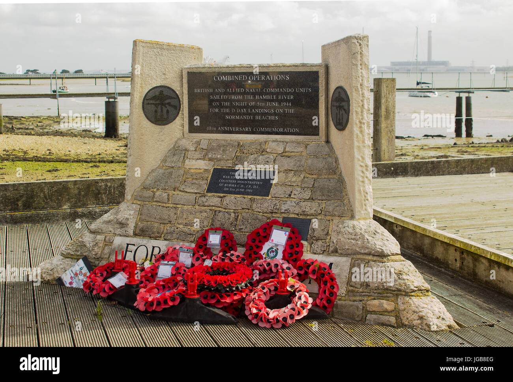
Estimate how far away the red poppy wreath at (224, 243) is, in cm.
479.3
